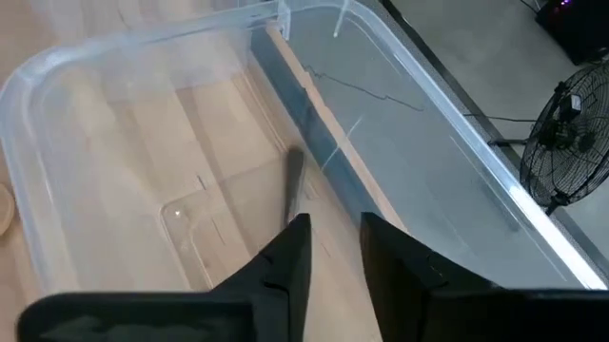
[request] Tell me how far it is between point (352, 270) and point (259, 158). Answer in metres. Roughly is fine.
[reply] 0.14 metres
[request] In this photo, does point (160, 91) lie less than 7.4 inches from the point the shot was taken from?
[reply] no
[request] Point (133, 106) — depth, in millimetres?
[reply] 296 millimetres
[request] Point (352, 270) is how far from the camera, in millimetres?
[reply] 271 millimetres
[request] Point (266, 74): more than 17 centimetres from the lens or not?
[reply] yes
